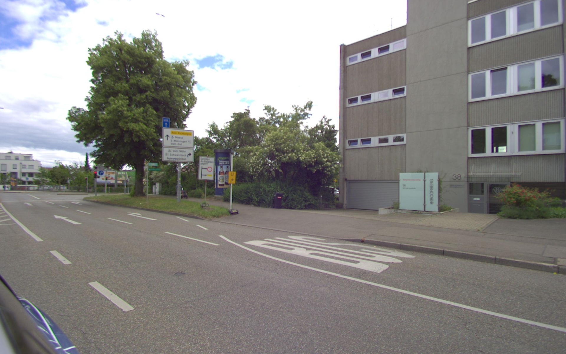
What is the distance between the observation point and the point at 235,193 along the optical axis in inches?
840

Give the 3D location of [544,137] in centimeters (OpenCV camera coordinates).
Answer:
(1388, -196, 1536)

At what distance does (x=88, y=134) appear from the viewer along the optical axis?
2523 centimetres

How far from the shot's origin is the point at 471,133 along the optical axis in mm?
17594

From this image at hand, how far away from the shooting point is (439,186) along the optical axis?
1341 centimetres

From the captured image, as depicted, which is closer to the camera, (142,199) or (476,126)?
(476,126)

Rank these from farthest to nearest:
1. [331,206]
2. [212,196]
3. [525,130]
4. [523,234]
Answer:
1. [212,196]
2. [331,206]
3. [525,130]
4. [523,234]

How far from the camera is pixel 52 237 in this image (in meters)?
8.49

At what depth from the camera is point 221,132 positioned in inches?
1297

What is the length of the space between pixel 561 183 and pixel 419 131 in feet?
24.5

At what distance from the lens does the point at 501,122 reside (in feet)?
54.4

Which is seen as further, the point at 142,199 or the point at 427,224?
the point at 142,199

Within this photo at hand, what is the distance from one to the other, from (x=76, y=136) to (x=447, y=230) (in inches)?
1124

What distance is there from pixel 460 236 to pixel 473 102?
12840 mm

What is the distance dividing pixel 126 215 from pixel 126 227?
5.41 m

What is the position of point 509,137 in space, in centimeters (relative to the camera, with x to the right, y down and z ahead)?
(1577, -258, 2006)

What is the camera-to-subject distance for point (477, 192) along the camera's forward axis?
64.7ft

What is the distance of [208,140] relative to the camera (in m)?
31.5

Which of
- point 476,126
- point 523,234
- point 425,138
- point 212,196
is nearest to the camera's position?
point 523,234

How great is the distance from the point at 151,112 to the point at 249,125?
873cm

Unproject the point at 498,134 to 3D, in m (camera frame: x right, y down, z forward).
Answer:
(15.26, -2.81, 20.43)

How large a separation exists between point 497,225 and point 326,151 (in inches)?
448
